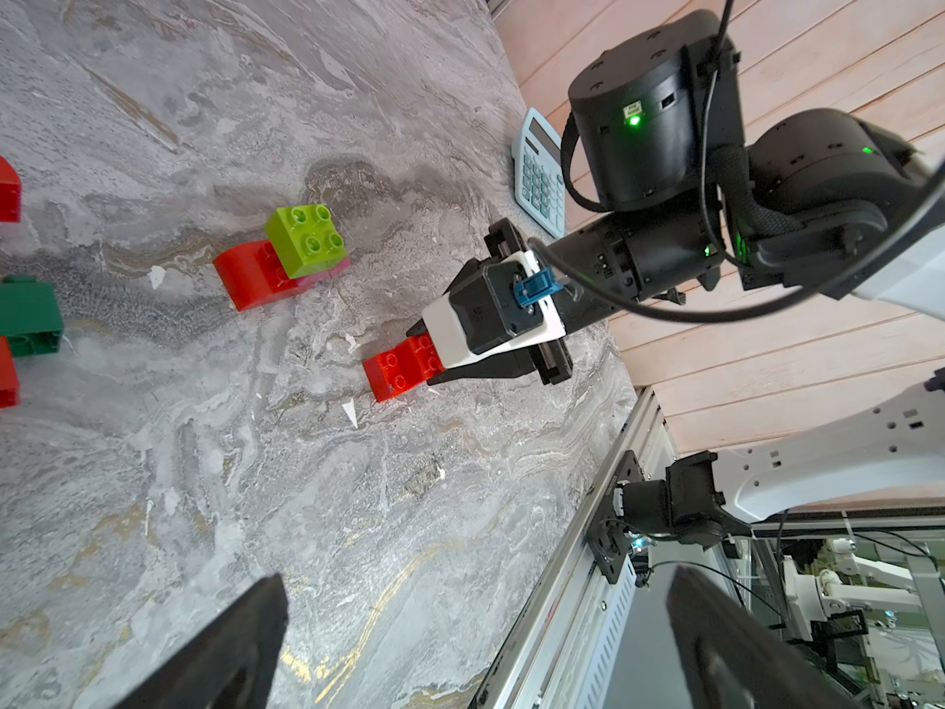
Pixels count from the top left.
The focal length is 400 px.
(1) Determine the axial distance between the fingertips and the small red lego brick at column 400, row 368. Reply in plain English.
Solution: Looking down the gripper's axis, the fingertips are behind the small red lego brick at column 400, row 368 by 19.3 centimeters.
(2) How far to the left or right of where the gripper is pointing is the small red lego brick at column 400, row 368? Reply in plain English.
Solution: Laterally, the small red lego brick at column 400, row 368 lies away from the gripper tips by 5.7 centimeters left.
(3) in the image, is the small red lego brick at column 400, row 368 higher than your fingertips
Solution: Yes.
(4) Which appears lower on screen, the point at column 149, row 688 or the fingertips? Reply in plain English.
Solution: The point at column 149, row 688 is lower in the picture.
